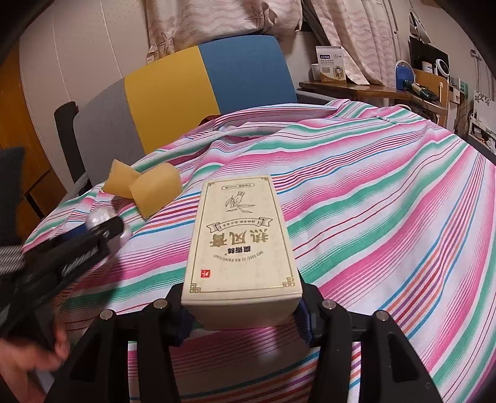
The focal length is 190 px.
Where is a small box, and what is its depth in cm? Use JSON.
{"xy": [241, 279], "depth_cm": 8.0}
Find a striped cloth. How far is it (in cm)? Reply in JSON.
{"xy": [386, 200], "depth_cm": 15.6}
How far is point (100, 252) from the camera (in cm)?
10.6
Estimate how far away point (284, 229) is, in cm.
10.0
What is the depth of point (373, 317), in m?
0.062
